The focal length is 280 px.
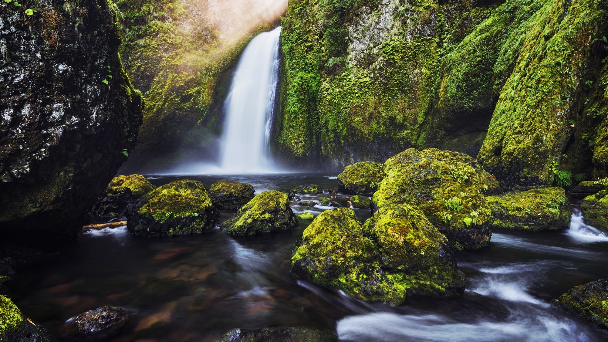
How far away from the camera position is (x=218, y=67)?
22.4 m

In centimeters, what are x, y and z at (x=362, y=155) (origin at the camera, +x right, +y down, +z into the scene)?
(368, -97, 1727)

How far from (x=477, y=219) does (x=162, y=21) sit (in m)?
24.8

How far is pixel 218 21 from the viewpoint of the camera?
78.8 ft

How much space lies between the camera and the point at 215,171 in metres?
22.4

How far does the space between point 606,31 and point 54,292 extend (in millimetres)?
12271

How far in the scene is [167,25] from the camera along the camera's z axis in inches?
849

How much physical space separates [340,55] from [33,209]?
16.7 m

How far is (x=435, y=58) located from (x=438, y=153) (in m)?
8.13

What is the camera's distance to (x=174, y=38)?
70.7 ft

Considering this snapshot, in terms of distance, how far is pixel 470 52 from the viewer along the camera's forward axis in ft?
38.3

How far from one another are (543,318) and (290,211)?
483 cm

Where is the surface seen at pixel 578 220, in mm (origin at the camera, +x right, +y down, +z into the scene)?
(6040, 1076, 5878)

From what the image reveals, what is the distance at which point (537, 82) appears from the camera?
7.55 meters

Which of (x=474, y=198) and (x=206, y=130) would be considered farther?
(x=206, y=130)

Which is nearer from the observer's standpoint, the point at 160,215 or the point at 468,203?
the point at 468,203

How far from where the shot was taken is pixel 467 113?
1160cm

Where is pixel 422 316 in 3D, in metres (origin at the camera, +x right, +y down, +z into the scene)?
(1.45, 1.76, 3.35)

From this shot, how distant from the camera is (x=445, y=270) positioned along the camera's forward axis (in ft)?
11.9

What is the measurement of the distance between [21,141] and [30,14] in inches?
67.9

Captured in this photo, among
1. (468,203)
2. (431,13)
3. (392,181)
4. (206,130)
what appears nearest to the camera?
(468,203)

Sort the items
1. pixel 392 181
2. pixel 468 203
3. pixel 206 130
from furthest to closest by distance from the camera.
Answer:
pixel 206 130
pixel 392 181
pixel 468 203

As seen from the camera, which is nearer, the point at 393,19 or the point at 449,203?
the point at 449,203
